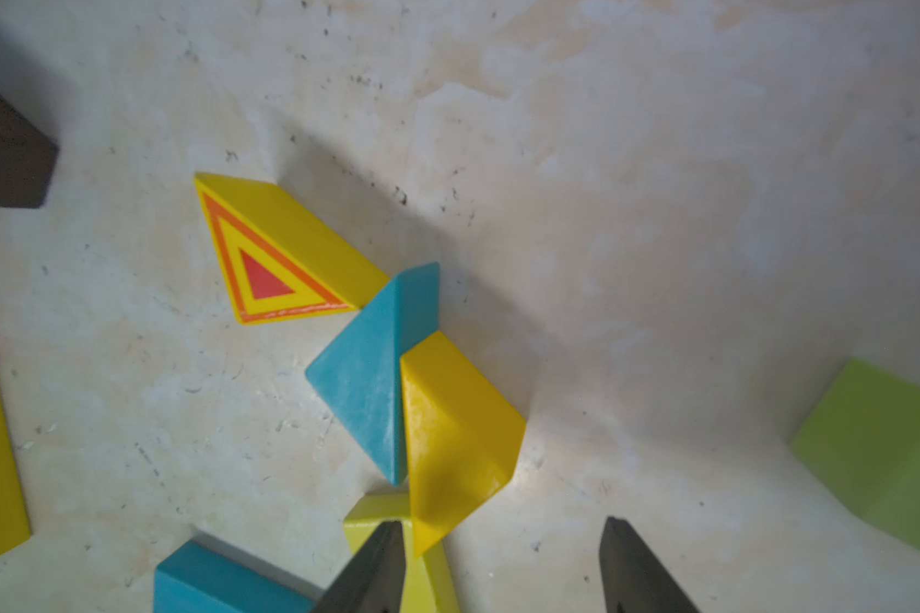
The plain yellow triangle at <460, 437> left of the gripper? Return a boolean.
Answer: true
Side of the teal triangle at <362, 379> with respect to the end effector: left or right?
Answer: left
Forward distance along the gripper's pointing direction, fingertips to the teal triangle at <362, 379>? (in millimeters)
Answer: 20 mm
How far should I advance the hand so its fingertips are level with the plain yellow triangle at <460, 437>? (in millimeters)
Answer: 12 mm
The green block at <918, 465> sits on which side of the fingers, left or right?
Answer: right
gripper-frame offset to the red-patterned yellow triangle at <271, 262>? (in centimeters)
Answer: left 6.6 cm, then up 5.5 cm, then forward 3.5 cm
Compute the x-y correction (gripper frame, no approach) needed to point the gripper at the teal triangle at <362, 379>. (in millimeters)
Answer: left 40 mm, then up 29 mm
